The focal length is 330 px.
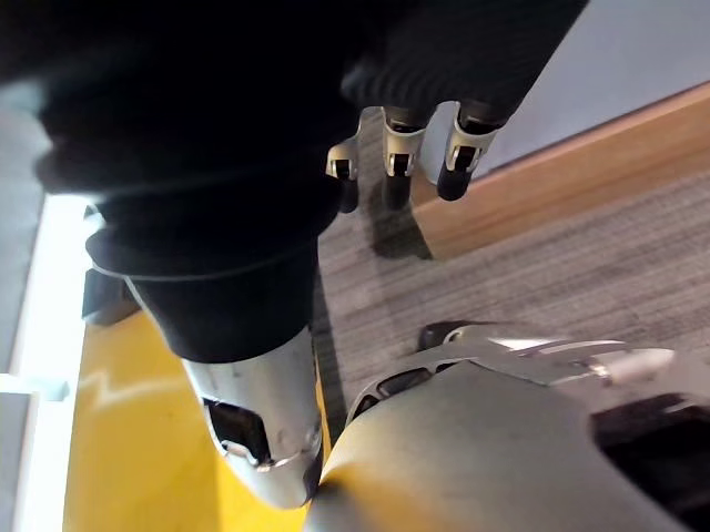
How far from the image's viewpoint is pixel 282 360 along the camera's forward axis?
7.8 cm

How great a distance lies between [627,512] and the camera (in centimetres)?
8.2

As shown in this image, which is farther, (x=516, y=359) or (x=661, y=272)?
(x=661, y=272)

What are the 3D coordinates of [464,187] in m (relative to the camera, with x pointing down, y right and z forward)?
(-0.047, 0.061, 0.177)

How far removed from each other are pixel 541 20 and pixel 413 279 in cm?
61.0

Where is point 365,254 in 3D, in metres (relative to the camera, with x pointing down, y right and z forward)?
(-0.049, 0.040, 0.725)

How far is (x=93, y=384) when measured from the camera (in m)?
0.601

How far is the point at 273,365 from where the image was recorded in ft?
0.251

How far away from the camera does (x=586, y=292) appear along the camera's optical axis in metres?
0.542

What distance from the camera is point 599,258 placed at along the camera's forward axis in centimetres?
54.9

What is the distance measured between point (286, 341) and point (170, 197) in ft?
0.131

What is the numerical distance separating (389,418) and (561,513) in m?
0.055

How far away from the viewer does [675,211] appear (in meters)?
0.529

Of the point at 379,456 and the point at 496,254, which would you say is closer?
the point at 379,456

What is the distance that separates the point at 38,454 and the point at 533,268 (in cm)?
113.1

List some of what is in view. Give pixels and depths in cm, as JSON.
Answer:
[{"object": "grey floor", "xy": [531, 276], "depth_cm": 58.2}]

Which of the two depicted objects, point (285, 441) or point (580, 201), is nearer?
point (285, 441)

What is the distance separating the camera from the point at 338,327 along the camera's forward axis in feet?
2.285
